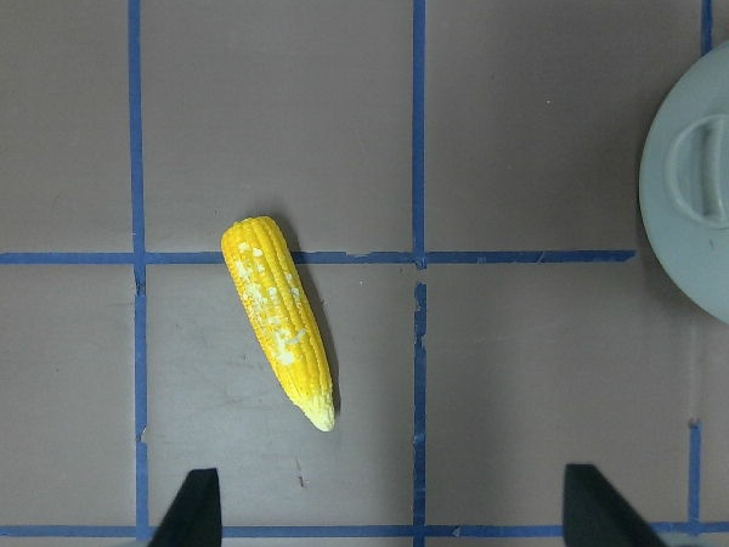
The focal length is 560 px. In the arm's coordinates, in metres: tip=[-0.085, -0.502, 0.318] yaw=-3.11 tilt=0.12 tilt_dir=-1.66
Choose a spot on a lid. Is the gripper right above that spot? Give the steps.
Lid: pixel (684, 169)
Going straight down, the gripper lands at: (356, 347)
Gap right in the image ≈ 0.227 m
Gap up in the image ≈ 0.128 m
Image right, in the arm's axes = (cos(yaw), sin(yaw)) = (cos(-3.11), sin(-3.11)) = (-1.000, -0.032)
Image up, in the arm's axes = (-sin(yaw), cos(yaw)) = (0.032, -1.000)
Move = gap right × image right + gap up × image up = 0.227 × (-1.000, -0.032) + 0.128 × (0.032, -1.000) = (-0.223, -0.135) m
Target = tip + move = (-0.085, -0.502) + (-0.223, -0.135) = (-0.308, -0.637) m
Distance to move = √((-0.223)² + (-0.135)²) = 0.261 m
Lined up (within 0.02 m)? 0.261 ≥ 0.02, so no
